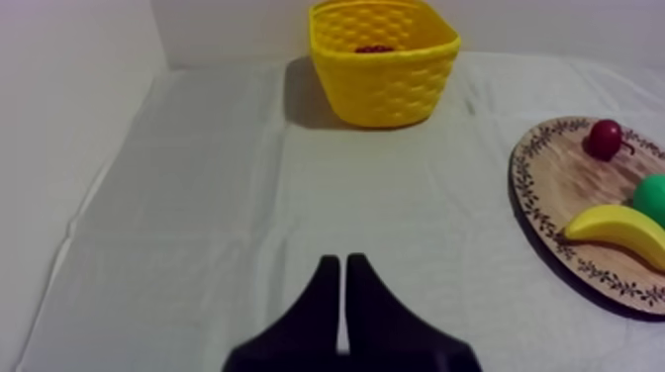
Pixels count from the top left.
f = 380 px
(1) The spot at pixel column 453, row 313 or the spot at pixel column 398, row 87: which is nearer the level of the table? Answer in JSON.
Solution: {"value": "spot at pixel column 453, row 313"}
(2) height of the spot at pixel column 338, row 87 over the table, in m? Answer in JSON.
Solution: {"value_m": 0.067}
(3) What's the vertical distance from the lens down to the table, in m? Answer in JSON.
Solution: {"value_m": 0.297}
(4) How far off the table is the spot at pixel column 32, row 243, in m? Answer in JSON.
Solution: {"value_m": 0.042}
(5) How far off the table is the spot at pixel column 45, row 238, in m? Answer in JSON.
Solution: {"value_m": 0.027}
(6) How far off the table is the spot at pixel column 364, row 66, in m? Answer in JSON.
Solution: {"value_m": 0.101}
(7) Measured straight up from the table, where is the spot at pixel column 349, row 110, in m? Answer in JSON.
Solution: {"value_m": 0.031}
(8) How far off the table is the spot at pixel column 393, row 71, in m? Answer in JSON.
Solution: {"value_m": 0.093}
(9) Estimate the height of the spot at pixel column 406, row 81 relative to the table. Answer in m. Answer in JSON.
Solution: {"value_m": 0.077}
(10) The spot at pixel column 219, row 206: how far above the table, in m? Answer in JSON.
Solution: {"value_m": 0.000}
